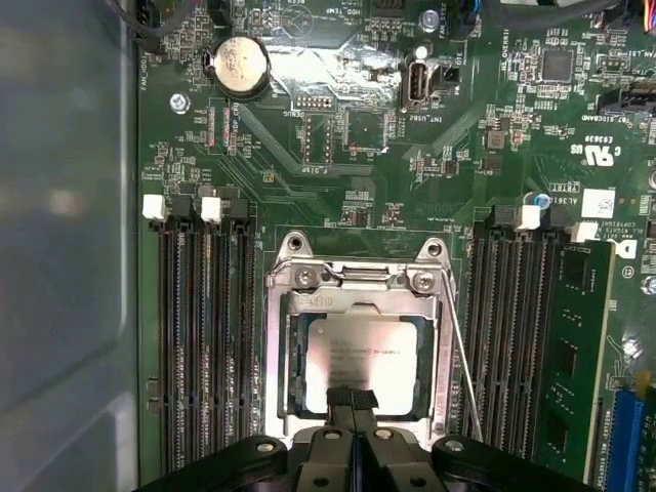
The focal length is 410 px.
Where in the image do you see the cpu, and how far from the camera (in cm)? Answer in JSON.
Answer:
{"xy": [361, 350], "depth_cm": 16.2}

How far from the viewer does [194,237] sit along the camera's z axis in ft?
0.53

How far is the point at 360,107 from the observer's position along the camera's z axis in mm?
161

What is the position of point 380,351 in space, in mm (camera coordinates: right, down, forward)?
(21, 40, 162)

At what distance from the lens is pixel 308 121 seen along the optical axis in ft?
0.53

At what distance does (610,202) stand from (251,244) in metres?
0.15

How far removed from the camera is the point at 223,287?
0.540ft

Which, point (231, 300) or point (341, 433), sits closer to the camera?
point (341, 433)

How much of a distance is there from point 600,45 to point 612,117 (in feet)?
0.09

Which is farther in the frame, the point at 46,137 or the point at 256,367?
the point at 256,367

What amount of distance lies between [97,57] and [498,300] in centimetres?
17.4

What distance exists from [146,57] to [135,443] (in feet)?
0.52

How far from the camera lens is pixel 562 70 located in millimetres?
161

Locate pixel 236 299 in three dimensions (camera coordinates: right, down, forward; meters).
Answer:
(-0.037, 0.020, 0.165)

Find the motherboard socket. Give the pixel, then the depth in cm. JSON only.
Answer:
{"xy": [275, 350], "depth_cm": 16.7}

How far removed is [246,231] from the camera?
0.500 feet

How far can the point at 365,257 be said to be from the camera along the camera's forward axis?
0.17 metres

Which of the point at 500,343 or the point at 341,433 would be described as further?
the point at 500,343

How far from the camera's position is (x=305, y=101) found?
6.30 inches
